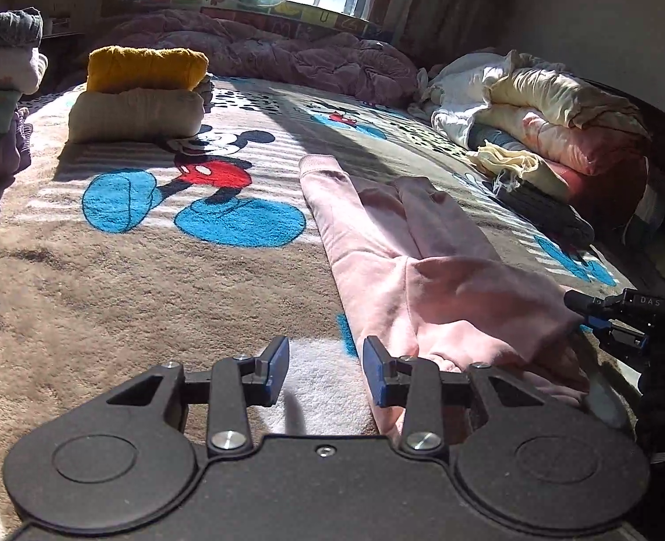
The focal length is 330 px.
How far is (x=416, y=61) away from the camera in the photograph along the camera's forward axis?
5.038 feet

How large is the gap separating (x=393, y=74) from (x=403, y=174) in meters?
1.12

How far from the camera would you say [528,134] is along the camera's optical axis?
30.85 inches

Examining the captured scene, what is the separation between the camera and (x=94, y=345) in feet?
0.46

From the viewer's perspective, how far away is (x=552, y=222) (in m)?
0.56

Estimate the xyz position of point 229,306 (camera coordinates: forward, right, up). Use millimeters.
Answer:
(193, -62, -22)

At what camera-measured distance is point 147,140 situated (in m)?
0.38

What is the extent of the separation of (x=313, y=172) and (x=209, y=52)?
1175 millimetres

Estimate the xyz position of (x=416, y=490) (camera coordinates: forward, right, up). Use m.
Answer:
(0.048, 0.015, -0.039)

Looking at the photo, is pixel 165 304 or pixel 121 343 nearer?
pixel 121 343

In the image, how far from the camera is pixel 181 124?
0.39 m

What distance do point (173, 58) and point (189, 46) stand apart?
0.97m

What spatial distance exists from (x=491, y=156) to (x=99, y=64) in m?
0.77

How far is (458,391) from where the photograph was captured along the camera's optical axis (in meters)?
0.09

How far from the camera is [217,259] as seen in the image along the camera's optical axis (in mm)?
223

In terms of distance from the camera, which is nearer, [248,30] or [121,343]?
[121,343]

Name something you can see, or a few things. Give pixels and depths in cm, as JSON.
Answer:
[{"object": "Mickey Mouse blanket", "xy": [149, 270], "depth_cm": 19.4}, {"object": "mauve quilt", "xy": [281, 49], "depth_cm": 120.6}, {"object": "pink sweatshirt", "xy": [418, 266], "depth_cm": 22.4}]
